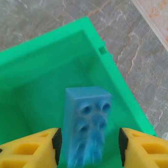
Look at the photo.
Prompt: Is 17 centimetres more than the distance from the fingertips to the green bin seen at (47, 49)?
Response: Yes

